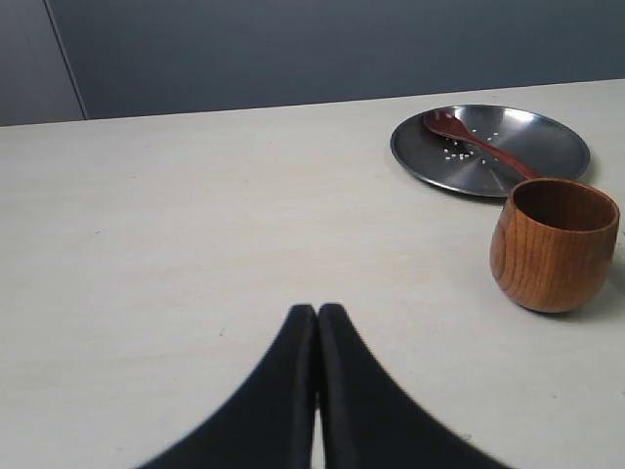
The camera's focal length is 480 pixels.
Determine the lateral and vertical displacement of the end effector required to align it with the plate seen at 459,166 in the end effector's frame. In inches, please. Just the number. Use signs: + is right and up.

(+6.1, -2.4)

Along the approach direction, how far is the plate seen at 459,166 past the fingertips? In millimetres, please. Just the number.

394

